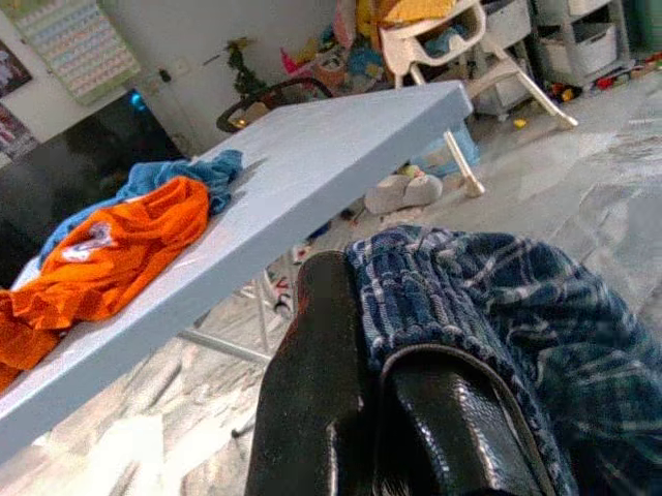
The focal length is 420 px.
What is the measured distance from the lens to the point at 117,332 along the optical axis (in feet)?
1.430

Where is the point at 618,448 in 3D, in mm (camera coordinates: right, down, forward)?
(63, 45, 92)

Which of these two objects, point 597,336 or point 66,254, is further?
point 66,254

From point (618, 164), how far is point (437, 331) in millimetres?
1678

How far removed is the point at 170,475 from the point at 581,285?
4.922ft

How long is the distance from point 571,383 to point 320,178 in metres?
0.433

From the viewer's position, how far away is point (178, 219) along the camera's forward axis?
21.66 inches

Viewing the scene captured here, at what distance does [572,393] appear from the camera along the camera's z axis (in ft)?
0.319

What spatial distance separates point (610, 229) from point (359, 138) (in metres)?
1.012

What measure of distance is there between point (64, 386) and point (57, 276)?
0.164 m

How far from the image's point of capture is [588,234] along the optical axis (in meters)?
1.235

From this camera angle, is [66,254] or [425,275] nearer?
[425,275]

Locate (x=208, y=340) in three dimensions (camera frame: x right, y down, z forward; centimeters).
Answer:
(-21.8, 16.2, 72.1)

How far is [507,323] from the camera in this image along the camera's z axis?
96 mm

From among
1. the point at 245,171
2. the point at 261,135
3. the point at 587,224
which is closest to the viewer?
the point at 245,171

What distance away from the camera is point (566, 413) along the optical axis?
96mm

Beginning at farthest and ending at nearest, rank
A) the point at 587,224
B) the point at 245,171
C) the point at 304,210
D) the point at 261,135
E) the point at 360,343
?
the point at 587,224 > the point at 261,135 > the point at 245,171 > the point at 304,210 > the point at 360,343

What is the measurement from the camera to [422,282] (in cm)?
7.9

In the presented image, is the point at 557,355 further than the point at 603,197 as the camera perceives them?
No

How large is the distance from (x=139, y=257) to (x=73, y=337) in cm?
11.5

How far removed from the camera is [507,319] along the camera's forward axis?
0.097 meters

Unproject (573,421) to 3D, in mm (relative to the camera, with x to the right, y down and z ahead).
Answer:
(55, 40, 96)

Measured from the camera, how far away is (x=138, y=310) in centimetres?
45.8
